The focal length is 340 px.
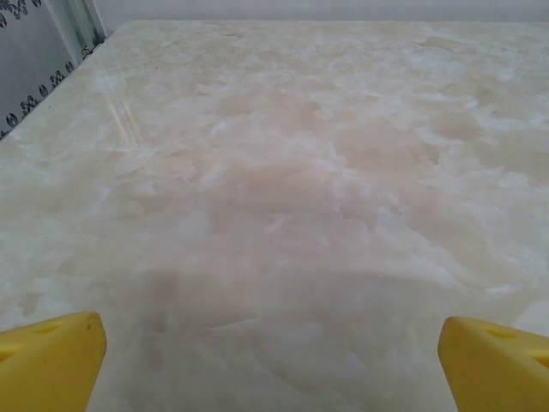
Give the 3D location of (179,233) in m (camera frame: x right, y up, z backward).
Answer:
(-0.052, -0.014, -0.196)

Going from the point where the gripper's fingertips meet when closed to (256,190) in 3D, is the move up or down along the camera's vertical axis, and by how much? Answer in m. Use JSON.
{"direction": "up", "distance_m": 0.046}

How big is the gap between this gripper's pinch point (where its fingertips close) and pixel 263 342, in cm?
6.4

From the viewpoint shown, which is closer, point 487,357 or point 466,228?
point 487,357

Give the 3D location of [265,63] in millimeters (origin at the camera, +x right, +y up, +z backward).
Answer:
(-3, 140, -326)

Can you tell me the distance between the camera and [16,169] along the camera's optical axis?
24.1 cm

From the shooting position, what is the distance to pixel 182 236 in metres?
0.194

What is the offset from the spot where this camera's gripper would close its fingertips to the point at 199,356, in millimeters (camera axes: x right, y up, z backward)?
(-32, -32, -56)

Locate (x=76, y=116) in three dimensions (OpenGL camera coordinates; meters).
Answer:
(-0.162, 0.078, -0.283)

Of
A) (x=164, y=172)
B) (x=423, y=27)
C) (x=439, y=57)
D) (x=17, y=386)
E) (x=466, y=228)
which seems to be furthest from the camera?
(x=423, y=27)

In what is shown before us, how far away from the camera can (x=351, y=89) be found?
289 mm

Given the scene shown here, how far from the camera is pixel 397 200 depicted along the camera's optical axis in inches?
8.05

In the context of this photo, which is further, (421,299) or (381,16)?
(381,16)

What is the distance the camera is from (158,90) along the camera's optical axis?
0.995 ft

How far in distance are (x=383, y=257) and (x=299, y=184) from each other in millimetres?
70

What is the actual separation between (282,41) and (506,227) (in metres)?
0.280

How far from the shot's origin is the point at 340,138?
24.6 centimetres

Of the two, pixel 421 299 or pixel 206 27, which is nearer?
pixel 421 299

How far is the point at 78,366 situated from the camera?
84 mm

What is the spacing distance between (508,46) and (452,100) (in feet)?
0.412

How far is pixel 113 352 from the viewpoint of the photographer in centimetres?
15.2

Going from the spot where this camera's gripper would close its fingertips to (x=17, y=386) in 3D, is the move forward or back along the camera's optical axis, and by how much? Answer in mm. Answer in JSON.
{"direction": "back", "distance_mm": 29}

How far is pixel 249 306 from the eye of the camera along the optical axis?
0.539 ft

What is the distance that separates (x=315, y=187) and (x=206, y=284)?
9.1 centimetres

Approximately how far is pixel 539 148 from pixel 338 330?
195 millimetres

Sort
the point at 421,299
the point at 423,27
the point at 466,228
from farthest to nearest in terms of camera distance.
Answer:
the point at 423,27 → the point at 466,228 → the point at 421,299

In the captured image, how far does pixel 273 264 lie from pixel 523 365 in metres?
0.123
